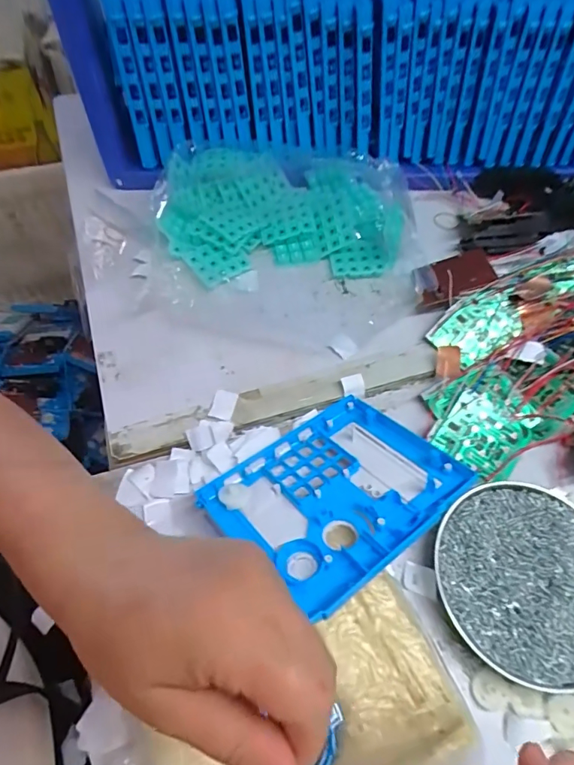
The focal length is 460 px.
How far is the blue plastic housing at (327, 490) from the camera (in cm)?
34.0
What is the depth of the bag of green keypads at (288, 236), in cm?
47.6
